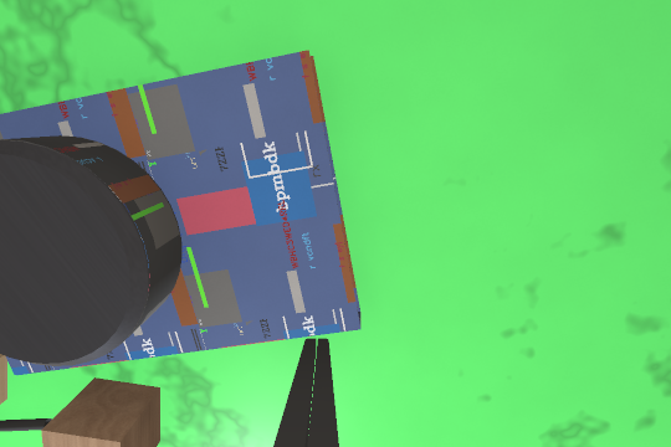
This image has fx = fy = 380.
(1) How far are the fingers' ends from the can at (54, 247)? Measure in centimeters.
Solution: Approx. 10.9cm
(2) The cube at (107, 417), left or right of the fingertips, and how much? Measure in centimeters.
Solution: Left: 9.9cm
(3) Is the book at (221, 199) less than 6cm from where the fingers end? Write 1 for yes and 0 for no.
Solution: 0
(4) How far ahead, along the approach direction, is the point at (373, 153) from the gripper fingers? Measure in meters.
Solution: Approx. 0.014m
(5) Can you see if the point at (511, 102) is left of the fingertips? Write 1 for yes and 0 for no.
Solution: 0
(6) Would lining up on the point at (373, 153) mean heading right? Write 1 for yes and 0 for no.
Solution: 1
